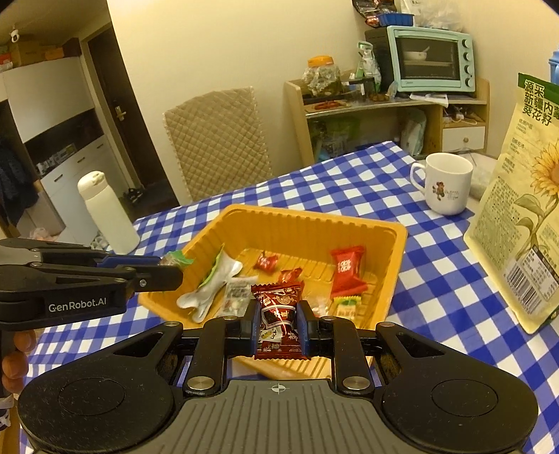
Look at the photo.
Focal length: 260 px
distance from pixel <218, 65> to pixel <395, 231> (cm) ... 119
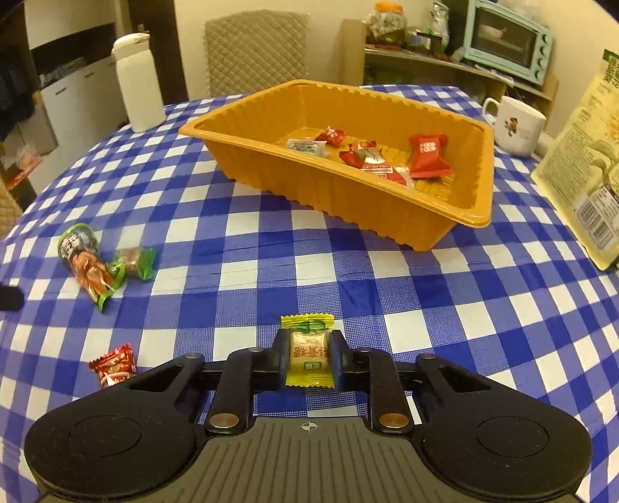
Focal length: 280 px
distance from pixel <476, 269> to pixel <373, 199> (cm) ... 11
